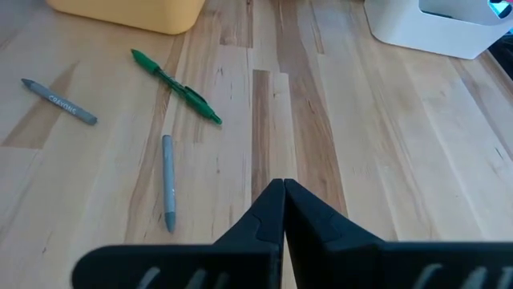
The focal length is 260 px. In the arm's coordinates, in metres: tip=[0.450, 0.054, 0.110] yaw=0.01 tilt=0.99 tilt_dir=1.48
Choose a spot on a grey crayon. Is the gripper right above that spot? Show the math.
Grey crayon: pixel (34, 87)
Going straight down, the gripper lands at: (252, 254)
Gap right in the picture ≈ -0.216 m
Gap up in the picture ≈ 0.139 m
Picture right, in the arm's axes = (cos(yaw), sin(yaw)) = (cos(0.01), sin(0.01)) = (1.000, 0.010)
Picture up, in the arm's axes = (-sin(yaw), cos(yaw)) = (-0.010, 1.000)
Move = gap right · picture right + gap up · picture up = -0.216 · (1.000, 0.010) + 0.139 · (-0.010, 1.000) = (-0.217, 0.137) m
New position = tip + move = (0.450, 0.054) + (-0.217, 0.137) = (0.233, 0.191) m
Distance to move = √((-0.217)² + 0.137²) = 0.257 m
Lined up (within 0.02 m)? 0.257 ≥ 0.02, so no
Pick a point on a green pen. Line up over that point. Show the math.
Green pen: pixel (195, 100)
Going straight down, the gripper lands at: (252, 254)
Gap right in the picture ≈ -0.065 m
Gap up in the picture ≈ 0.143 m
Picture right, in the arm's axes = (cos(yaw), sin(yaw)) = (cos(0.01), sin(0.01)) = (1.000, 0.010)
Picture up, in the arm's axes = (-sin(yaw), cos(yaw)) = (-0.010, 1.000)
Move = gap right · picture right + gap up · picture up = -0.065 · (1.000, 0.010) + 0.143 · (-0.010, 1.000) = (-0.066, 0.142) m
New position = tip + move = (0.450, 0.054) + (-0.066, 0.142) = (0.384, 0.196) m
Distance to move = √((-0.066)² + 0.142²) = 0.157 m
Lined up before moving (within 0.02 m)? 0.157 ≥ 0.02, so no
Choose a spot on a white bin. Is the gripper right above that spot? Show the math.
White bin: pixel (458, 36)
Going straight down, the gripper lands at: (252, 254)
Gap right in the picture ≈ 0.291 m
Gap up in the picture ≈ 0.298 m
Picture right, in the arm's axes = (cos(yaw), sin(yaw)) = (cos(0.01), sin(0.01)) = (1.000, 0.010)
Picture up, in the arm's axes = (-sin(yaw), cos(yaw)) = (-0.010, 1.000)
Move = gap right · picture right + gap up · picture up = 0.291 · (1.000, 0.010) + 0.298 · (-0.010, 1.000) = (0.288, 0.301) m
New position = tip + move = (0.450, 0.054) + (0.288, 0.301) = (0.738, 0.355) m
Distance to move = √(0.288² + 0.301²) = 0.417 m
Lined up (within 0.02 m)? 0.417 ≥ 0.02, so no
